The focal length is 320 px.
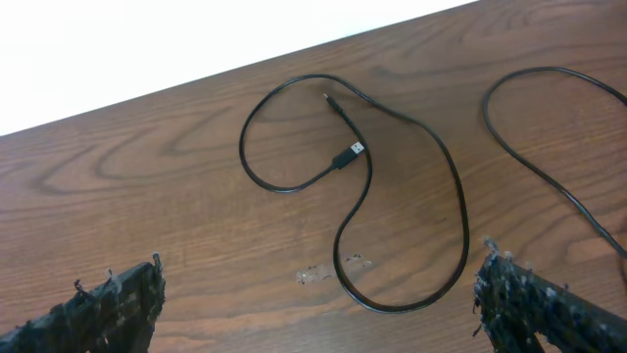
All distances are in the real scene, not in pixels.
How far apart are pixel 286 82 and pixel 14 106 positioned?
0.382 meters

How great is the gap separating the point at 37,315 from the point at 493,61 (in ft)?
2.084

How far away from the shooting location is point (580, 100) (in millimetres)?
361

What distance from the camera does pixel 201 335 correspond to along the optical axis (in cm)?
33.6

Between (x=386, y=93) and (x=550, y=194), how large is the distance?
212 mm

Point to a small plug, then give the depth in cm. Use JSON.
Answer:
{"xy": [350, 155], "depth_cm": 37.7}

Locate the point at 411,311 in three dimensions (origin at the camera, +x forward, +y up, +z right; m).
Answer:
(0.312, -0.134, 0.100)

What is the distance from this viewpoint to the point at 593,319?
0.206 feet

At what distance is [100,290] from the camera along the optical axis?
71mm

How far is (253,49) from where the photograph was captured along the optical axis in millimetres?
435

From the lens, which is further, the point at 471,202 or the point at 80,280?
the point at 80,280

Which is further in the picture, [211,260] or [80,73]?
[80,73]

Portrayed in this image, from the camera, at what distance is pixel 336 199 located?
36.6 centimetres

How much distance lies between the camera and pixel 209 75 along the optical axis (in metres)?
0.465

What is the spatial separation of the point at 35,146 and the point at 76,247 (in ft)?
0.630

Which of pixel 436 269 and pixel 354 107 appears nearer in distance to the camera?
pixel 436 269

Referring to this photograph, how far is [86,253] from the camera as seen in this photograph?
1.290 feet

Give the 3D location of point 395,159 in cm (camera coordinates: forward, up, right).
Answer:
(37.2, 1.9, 9.9)
